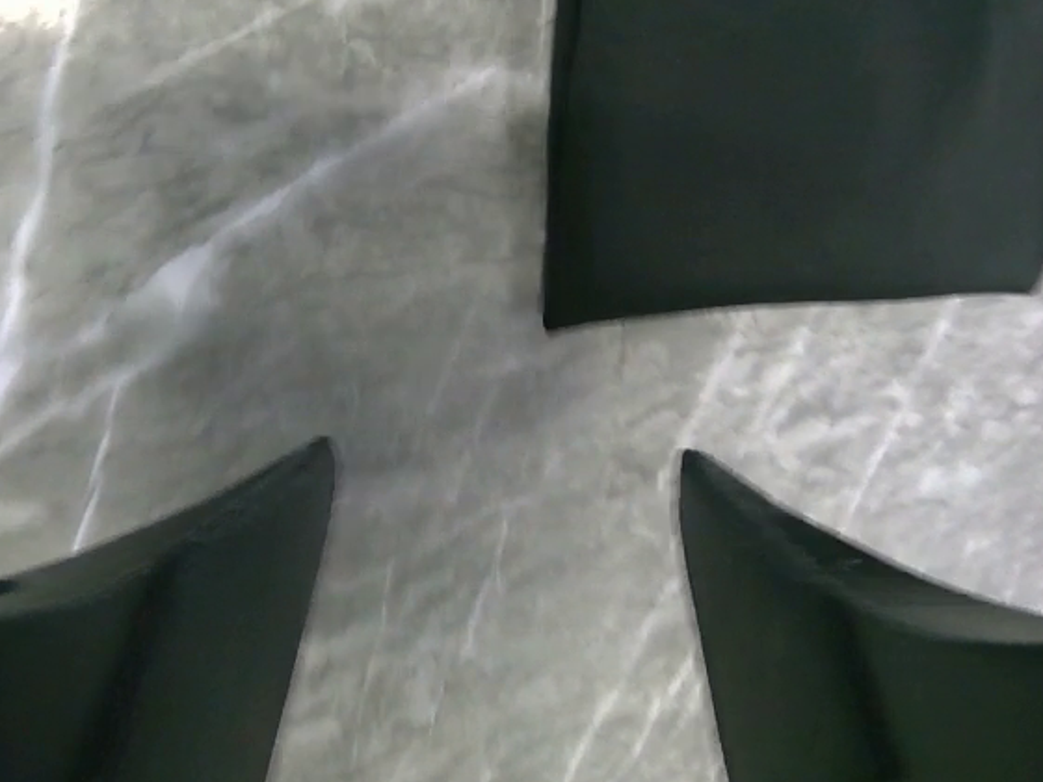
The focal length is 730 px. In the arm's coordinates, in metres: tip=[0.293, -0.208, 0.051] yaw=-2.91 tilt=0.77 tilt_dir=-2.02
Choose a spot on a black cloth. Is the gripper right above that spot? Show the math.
Black cloth: at (815, 112)
Going straight down, the gripper lands at: (428, 405)
Gap right in the picture ≈ 0.113 m
Gap up in the picture ≈ 0.072 m
Picture right, in the arm's axes = (cos(yaw), sin(yaw)) = (cos(-2.91), sin(-2.91)) = (-0.973, -0.230)
Picture up, in the arm's axes = (-sin(yaw), cos(yaw)) = (0.230, -0.973)
Move = gap right × picture right + gap up × picture up = 0.113 × (-0.973, -0.230) + 0.072 × (0.230, -0.973) = (-0.093, -0.096) m
Target = tip + move = (0.293, -0.208) + (-0.093, -0.096) = (0.200, -0.304) m
Distance to move = √((-0.093)² + (-0.096)²) = 0.134 m
Lined up (within 0.02 m)? 0.134 ≥ 0.02, so no
